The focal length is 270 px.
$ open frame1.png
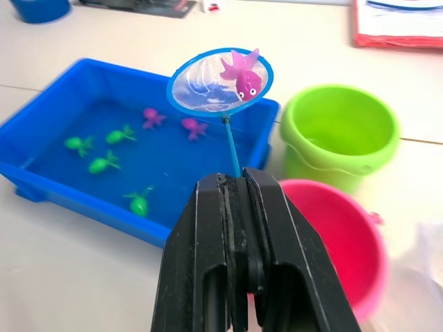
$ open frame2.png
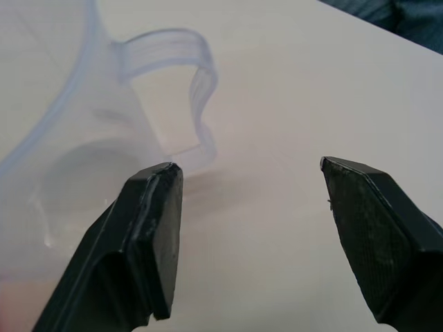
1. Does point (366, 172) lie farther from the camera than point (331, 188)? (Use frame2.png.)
No.
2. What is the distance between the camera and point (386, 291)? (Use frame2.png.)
0.063 metres.
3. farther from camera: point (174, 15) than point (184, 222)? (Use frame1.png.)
Yes.
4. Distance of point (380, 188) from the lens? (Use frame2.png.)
0.067 metres.
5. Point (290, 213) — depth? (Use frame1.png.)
0.067 metres.
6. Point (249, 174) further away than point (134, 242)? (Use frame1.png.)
No.
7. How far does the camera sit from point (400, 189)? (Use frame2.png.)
0.066 metres.
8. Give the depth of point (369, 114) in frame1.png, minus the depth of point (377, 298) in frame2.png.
0.216 metres.
